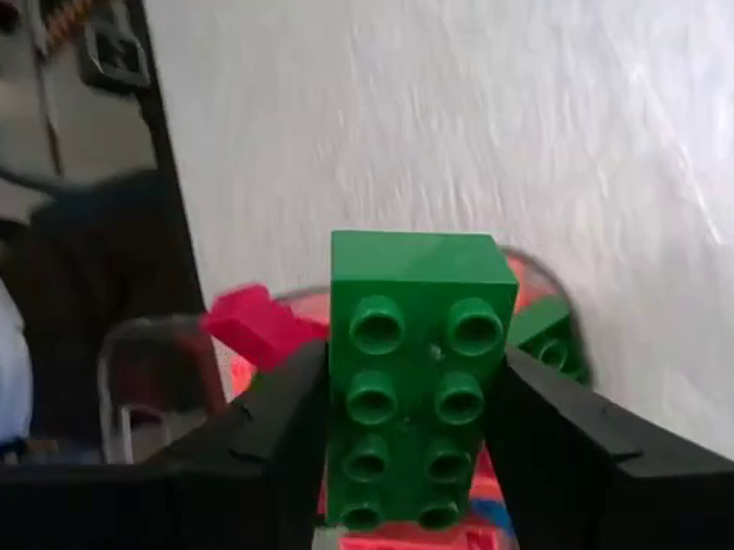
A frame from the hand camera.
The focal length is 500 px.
In camera coordinates, the long green block at [418, 375] has a depth of 3.6 in.
In camera coordinates, the spot at pixel [543, 497] has a depth of 3.1 in.
In camera coordinates, the spot at pixel [584, 220] has a depth of 9.6 in.
In camera coordinates, the spot at pixel [34, 115] has a depth of 82.8 in.
